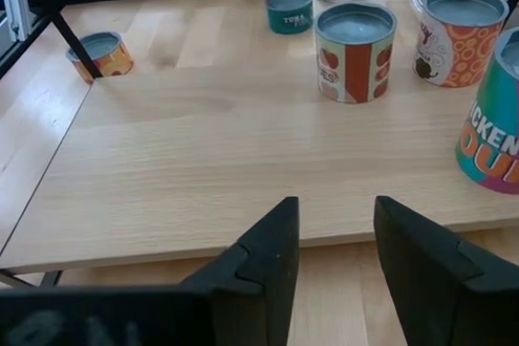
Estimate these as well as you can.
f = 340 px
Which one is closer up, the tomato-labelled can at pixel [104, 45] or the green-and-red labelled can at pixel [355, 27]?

The green-and-red labelled can.

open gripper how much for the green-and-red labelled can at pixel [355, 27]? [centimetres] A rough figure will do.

About 6 centimetres.

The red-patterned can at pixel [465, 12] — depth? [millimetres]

About 282 millimetres.

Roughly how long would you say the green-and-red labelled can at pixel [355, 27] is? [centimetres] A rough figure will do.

About 8 centimetres.

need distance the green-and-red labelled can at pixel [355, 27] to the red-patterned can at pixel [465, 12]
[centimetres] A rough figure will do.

About 9 centimetres.

